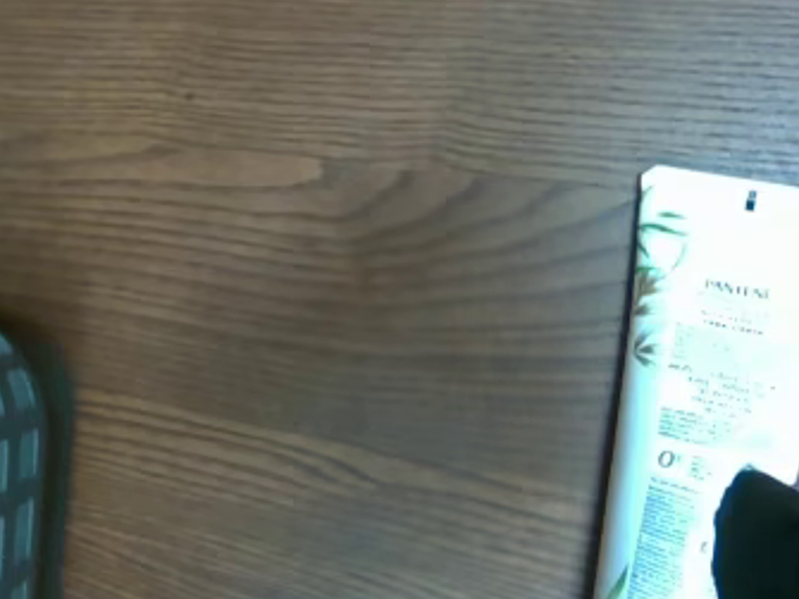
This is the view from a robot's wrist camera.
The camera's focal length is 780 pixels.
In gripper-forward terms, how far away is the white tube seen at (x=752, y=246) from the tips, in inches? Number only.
7.0
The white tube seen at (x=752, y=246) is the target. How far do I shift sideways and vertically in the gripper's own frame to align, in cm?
16.5 to the right, 5.2 down
